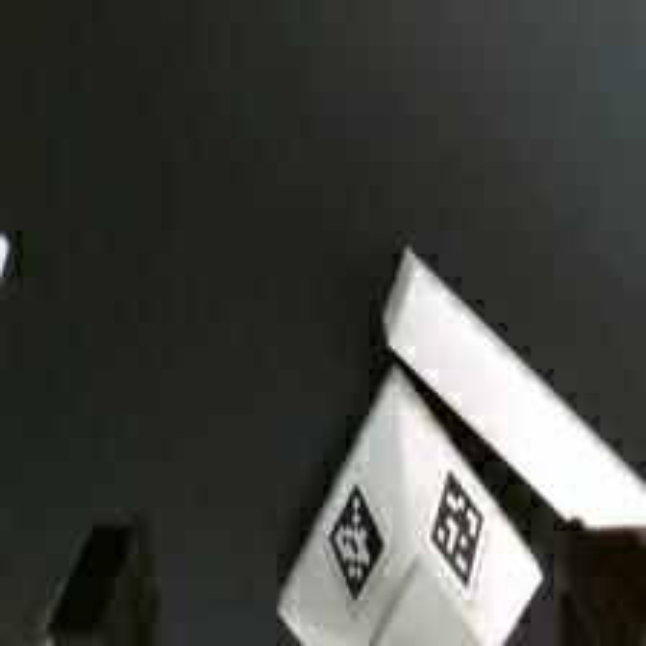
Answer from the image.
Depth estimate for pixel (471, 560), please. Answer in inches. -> 7.7 in.
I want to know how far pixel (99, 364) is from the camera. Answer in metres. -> 0.214 m.
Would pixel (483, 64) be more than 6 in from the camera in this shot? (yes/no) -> Yes.
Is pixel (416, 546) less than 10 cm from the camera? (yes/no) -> No.
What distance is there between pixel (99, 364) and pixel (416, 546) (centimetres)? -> 15.1 cm.
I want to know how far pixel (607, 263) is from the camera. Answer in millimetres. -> 197 mm.
